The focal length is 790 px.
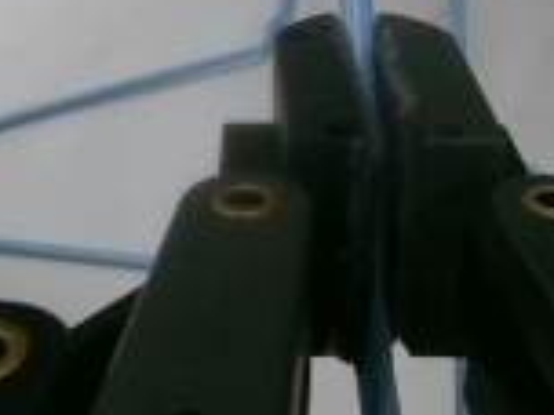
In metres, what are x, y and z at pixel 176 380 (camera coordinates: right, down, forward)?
(-0.007, 0.013, 0.059)

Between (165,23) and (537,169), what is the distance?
172 mm

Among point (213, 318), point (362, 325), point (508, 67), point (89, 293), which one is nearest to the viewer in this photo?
point (213, 318)

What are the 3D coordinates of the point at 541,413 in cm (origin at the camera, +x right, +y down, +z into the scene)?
(2.5, 1.9, 7.5)

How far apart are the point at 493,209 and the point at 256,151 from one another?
31mm

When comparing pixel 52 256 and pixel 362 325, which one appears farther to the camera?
pixel 52 256

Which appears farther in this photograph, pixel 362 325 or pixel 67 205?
pixel 67 205

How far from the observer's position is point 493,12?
34.6 cm

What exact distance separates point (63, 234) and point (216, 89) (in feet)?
0.29

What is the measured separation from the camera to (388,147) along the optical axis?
3.79 inches

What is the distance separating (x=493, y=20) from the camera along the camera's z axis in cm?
34.5

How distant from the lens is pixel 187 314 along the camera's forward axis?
0.07 meters

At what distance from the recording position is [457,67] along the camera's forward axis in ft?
0.34

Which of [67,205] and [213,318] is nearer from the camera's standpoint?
[213,318]

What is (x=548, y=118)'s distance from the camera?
32.2 centimetres

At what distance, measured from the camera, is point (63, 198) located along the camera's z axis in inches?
12.49

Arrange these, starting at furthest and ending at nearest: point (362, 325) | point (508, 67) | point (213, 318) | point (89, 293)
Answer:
point (508, 67) → point (89, 293) → point (362, 325) → point (213, 318)

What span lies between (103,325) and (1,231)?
0.26 m

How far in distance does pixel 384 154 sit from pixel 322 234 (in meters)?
0.01

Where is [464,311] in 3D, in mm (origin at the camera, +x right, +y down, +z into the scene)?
(21, 11, 89)

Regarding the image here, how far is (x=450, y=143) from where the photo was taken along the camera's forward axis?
0.279 ft

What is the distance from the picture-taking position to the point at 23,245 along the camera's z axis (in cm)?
30.7
